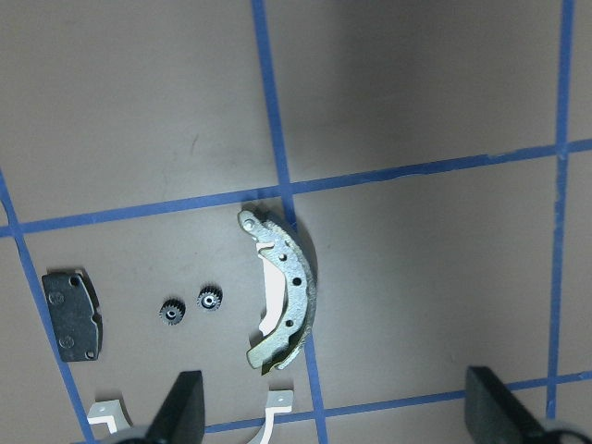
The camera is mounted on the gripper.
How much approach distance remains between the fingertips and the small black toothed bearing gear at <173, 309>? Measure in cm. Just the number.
24.3
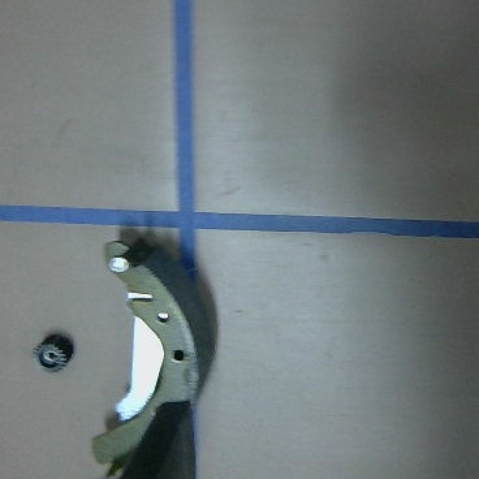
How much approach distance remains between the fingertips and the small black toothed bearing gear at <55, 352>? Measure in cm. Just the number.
20.4
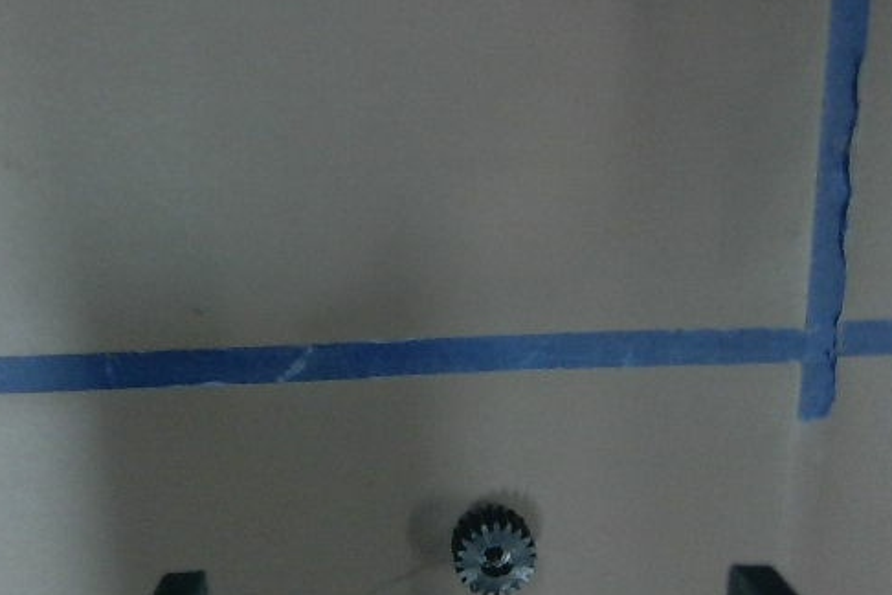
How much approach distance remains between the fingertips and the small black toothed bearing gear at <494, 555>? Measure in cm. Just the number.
6.7
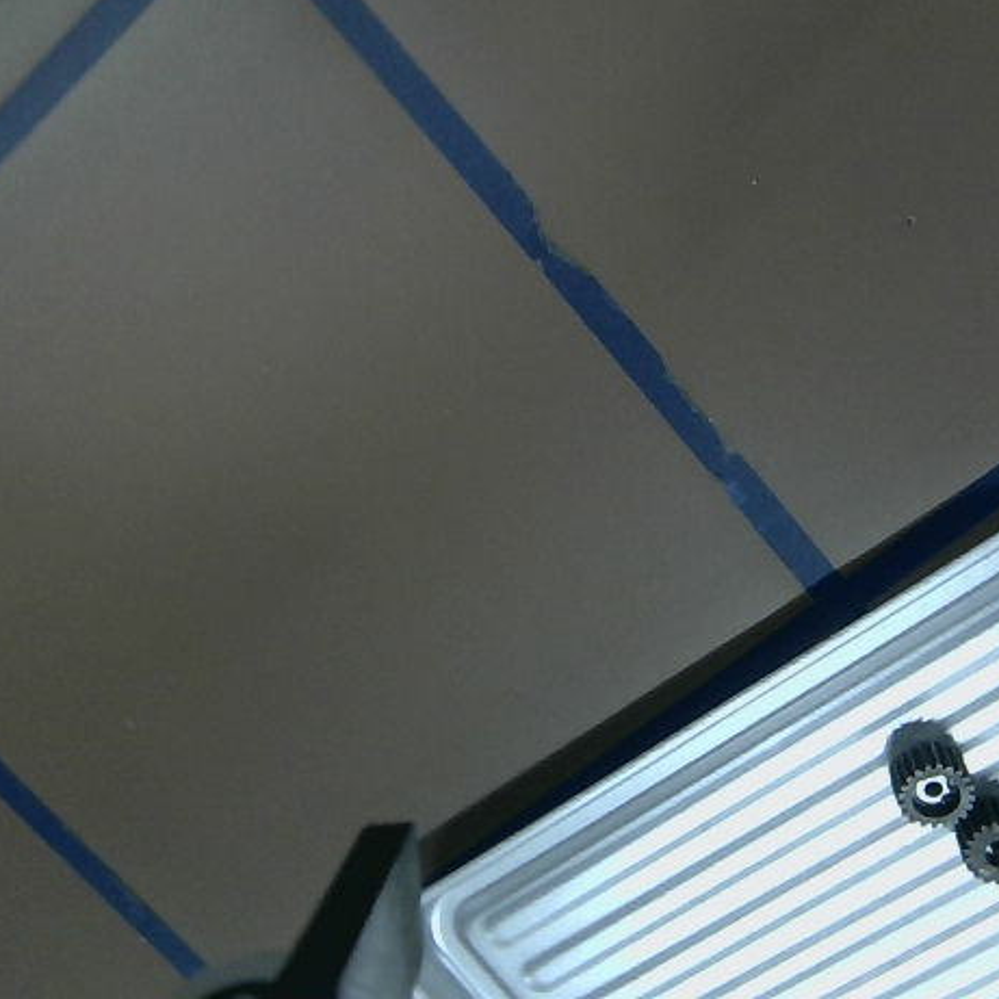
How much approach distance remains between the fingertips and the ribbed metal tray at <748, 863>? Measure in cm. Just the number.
13.1
